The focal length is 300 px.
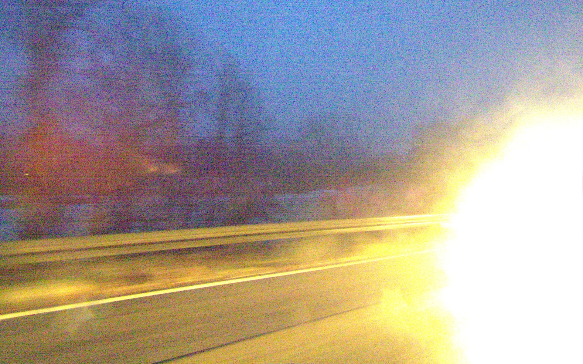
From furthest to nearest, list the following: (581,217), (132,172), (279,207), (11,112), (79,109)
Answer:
(279,207) > (132,172) > (11,112) > (79,109) > (581,217)

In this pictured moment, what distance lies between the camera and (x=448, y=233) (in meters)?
8.92

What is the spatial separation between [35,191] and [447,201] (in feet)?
79.7

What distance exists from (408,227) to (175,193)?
17.5 m

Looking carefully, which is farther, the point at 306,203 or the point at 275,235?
the point at 306,203

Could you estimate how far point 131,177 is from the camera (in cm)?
2329

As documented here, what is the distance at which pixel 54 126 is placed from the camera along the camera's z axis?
18053 millimetres

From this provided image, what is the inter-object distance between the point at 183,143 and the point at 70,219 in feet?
27.9

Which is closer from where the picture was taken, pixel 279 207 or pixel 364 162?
pixel 279 207

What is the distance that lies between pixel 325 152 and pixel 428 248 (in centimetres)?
2446

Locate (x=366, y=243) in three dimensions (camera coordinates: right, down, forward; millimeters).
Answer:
(1829, 1438, 7523)

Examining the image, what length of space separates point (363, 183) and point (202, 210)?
87.3 ft

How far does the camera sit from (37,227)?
19.3 m

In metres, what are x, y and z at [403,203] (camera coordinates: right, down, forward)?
(4.98, 0.84, 13.60)

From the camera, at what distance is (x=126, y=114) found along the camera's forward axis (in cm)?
2396

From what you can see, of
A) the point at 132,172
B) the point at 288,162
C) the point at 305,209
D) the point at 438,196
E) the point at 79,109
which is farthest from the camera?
the point at 305,209

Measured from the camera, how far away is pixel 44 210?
62.0 feet

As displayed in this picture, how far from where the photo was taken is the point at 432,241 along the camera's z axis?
8135 millimetres

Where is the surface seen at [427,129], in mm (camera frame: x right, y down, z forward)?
(22647, -8920, 50461)

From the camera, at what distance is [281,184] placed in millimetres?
32111

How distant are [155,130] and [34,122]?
740cm

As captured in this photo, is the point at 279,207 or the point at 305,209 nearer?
the point at 305,209

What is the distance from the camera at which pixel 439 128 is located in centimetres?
4982
